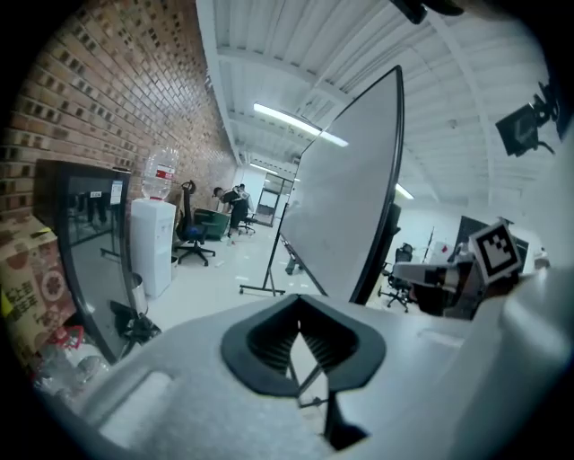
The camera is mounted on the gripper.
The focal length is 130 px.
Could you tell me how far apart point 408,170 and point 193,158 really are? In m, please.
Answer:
4.08
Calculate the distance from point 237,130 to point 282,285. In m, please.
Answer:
3.76
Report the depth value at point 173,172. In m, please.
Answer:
0.82
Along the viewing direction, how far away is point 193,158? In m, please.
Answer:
1.53
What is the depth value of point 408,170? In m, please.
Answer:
2.31
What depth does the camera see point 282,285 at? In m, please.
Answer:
1.81
